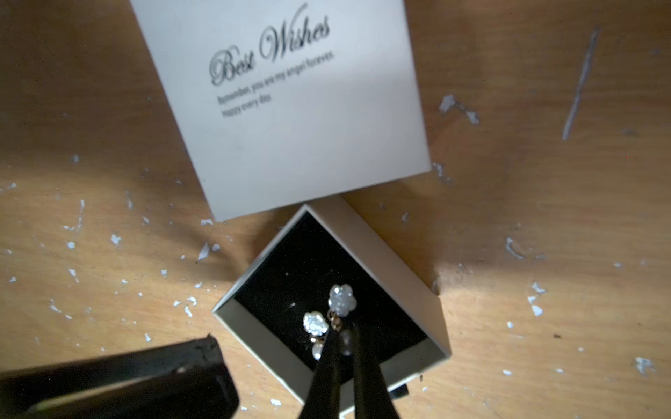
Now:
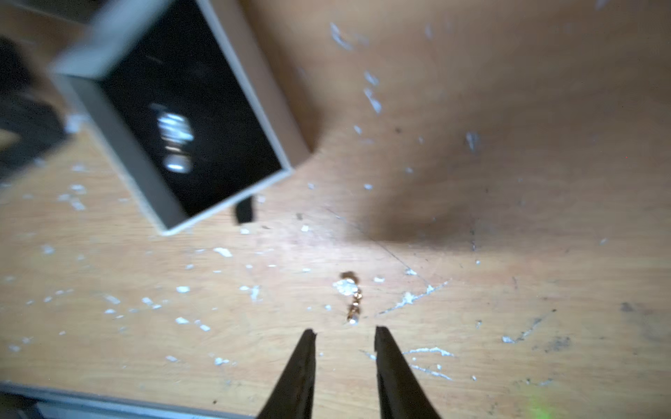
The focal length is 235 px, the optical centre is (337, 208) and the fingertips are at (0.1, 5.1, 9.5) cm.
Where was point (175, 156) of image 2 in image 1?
[319, 345]
